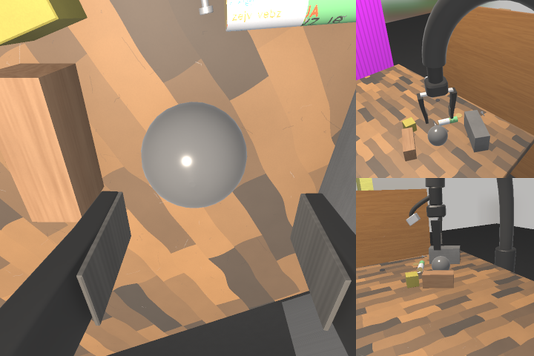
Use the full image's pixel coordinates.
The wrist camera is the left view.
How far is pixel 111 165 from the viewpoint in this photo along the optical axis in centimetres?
20.6

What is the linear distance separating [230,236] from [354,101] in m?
0.143

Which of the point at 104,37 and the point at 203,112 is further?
the point at 104,37

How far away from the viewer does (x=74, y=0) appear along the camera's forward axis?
0.145 m

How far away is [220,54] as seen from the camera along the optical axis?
15.7 centimetres

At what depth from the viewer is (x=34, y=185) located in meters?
0.167

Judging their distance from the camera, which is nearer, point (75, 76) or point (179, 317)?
point (75, 76)

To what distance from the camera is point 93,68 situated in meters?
0.169

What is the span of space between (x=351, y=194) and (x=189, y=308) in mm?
220

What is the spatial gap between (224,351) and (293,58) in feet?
7.229

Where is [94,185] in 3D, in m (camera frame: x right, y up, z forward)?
(-0.060, -0.005, 0.198)

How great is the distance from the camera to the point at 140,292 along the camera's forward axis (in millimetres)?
288

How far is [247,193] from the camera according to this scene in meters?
0.209

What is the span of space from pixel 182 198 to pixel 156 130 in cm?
3.8

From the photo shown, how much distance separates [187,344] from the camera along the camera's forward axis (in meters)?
1.869

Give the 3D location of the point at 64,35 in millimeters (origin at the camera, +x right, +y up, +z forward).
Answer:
(-66, 84, 161)

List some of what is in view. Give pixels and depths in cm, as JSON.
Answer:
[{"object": "battery", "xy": [291, 12], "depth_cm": 12.6}, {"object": "block", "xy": [43, 137], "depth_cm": 15.0}, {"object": "ball", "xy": [193, 155], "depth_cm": 12.8}]
